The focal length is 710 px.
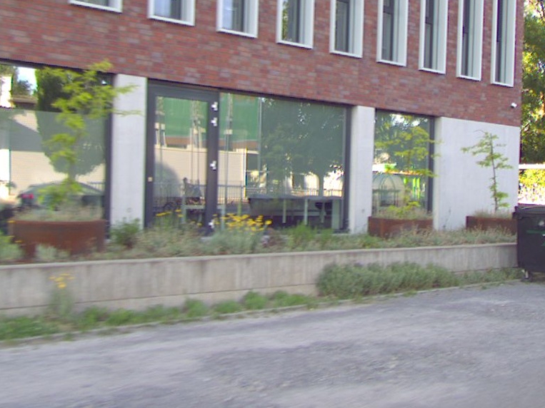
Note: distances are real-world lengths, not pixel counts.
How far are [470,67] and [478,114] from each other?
3.64 ft

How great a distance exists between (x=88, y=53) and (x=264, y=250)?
412cm

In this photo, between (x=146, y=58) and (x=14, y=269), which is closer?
(x=14, y=269)

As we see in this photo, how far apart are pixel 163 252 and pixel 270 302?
58.6 inches

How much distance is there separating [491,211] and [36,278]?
10.1 m

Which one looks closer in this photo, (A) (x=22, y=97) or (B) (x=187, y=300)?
(B) (x=187, y=300)

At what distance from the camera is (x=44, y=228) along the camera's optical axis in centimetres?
845

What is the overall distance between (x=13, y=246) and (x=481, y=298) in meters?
6.24

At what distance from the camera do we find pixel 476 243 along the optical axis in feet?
40.3

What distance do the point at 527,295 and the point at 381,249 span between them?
220 cm

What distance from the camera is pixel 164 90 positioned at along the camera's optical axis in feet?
39.5

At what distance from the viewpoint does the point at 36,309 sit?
758cm

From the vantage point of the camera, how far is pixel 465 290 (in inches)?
419

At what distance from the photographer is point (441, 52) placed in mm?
16242

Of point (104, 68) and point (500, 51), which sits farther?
point (500, 51)

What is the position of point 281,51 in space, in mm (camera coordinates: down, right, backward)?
(-2765, 173, -13365)

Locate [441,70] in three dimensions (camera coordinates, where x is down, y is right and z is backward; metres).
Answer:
(-2.93, 3.84, -16.17)

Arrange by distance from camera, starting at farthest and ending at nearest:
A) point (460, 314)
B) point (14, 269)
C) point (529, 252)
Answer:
1. point (529, 252)
2. point (460, 314)
3. point (14, 269)

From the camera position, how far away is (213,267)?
8988 millimetres

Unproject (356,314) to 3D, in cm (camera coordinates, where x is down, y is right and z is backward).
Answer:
(127, 100, -850)

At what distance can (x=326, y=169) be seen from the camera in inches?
570

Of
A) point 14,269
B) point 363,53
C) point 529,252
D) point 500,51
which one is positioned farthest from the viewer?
point 500,51

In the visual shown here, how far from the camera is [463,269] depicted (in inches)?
475
